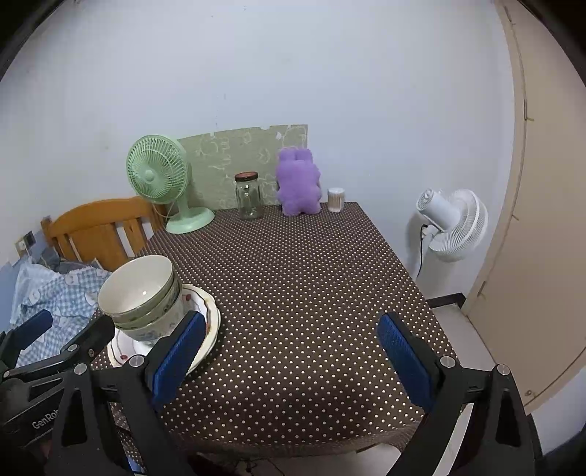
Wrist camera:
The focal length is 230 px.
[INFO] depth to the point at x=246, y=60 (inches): 20.5
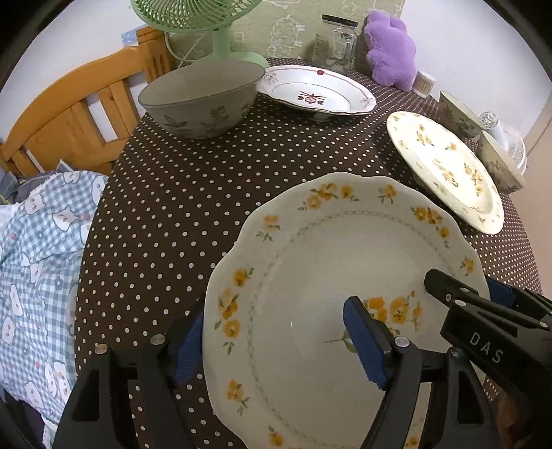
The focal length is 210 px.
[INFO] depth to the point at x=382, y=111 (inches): 10.8
